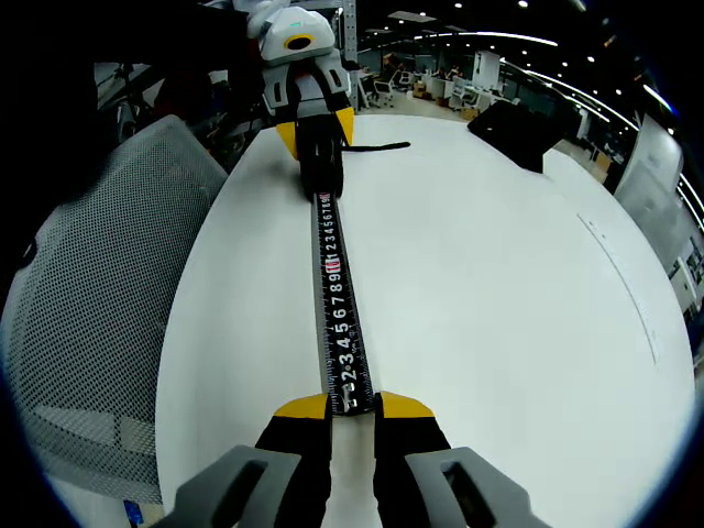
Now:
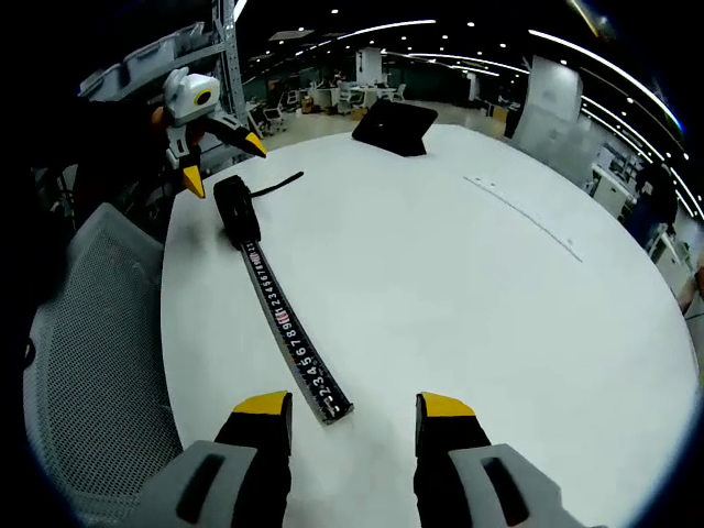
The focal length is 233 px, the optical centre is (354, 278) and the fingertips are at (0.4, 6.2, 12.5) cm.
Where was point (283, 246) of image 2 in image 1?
[362, 207]
